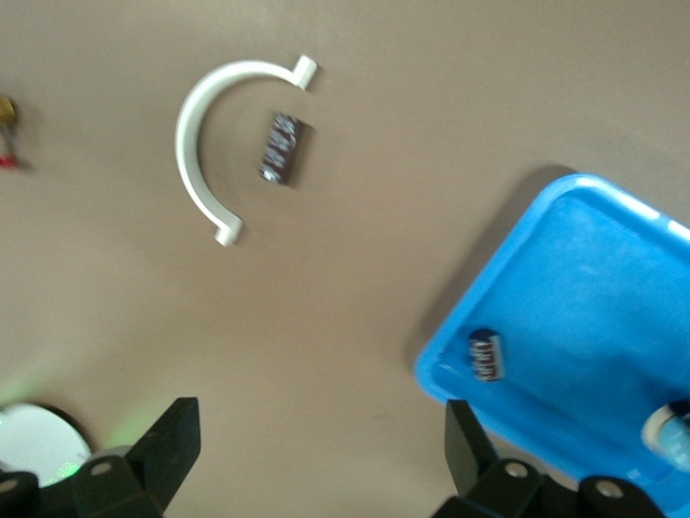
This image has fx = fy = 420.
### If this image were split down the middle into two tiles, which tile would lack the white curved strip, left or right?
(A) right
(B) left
A

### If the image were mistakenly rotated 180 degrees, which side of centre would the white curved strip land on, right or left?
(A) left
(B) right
B

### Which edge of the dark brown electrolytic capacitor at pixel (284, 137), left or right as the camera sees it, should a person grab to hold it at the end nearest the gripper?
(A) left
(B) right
B

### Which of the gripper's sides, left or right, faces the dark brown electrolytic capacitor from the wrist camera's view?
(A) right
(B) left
B

